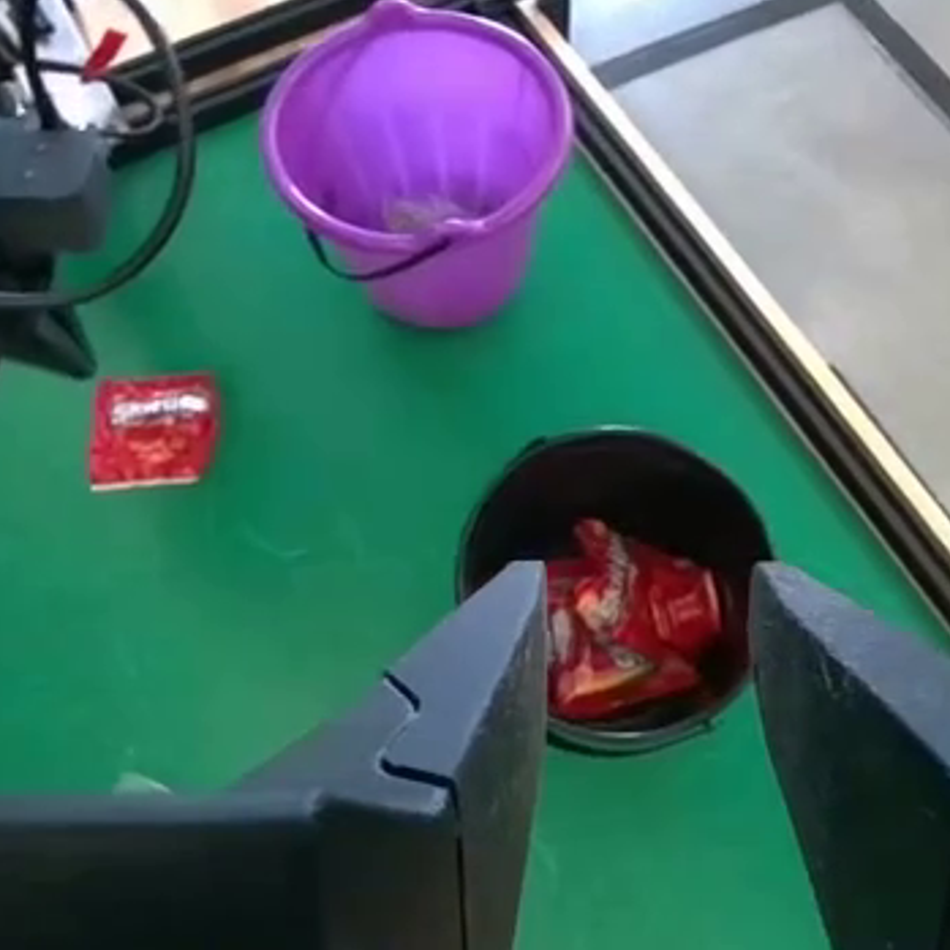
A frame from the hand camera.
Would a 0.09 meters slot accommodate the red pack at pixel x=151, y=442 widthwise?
yes
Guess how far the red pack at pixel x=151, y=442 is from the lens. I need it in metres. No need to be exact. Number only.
0.54
